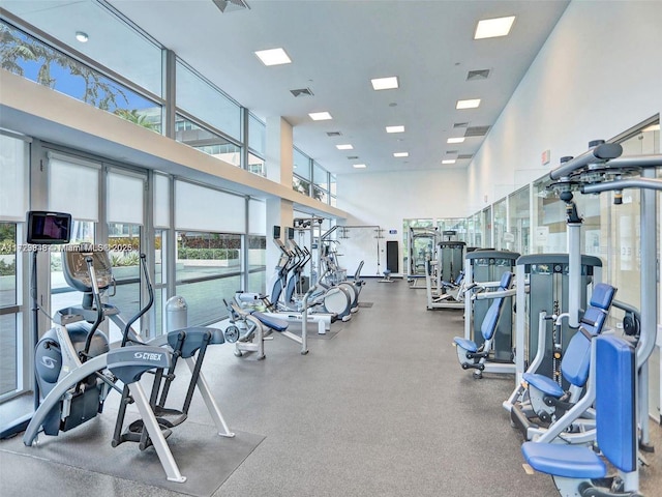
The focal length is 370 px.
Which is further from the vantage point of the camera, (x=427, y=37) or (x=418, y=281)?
(x=418, y=281)

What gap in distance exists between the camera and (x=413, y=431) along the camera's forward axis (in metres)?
2.72

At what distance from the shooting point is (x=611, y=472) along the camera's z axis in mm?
2178

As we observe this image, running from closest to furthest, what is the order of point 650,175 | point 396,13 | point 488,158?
point 650,175
point 396,13
point 488,158

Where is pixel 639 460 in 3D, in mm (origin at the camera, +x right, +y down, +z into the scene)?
(1881, 1288, 2225)

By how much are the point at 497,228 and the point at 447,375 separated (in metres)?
5.17

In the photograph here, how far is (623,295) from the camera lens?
328 centimetres

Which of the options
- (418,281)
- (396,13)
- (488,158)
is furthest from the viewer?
(418,281)

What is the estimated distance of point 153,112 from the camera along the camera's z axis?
5.12 m

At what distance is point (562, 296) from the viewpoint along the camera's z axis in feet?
10.5

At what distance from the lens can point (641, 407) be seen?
2.08 metres

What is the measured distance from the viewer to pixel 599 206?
12.0 ft

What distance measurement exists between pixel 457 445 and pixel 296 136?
28.7ft

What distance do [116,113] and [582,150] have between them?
5.48 metres

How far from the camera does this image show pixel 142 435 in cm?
238

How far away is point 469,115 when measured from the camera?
27.4 feet

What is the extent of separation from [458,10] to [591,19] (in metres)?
1.42

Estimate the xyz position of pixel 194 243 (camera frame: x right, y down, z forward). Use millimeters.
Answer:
(-2262, -77, 6074)

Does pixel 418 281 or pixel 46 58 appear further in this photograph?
pixel 418 281

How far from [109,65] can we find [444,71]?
4.94 metres

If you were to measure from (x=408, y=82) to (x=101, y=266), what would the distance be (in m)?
5.74

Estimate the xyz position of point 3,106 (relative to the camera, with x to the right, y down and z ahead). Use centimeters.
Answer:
(-242, -105, 270)

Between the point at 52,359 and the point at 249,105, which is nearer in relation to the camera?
the point at 52,359
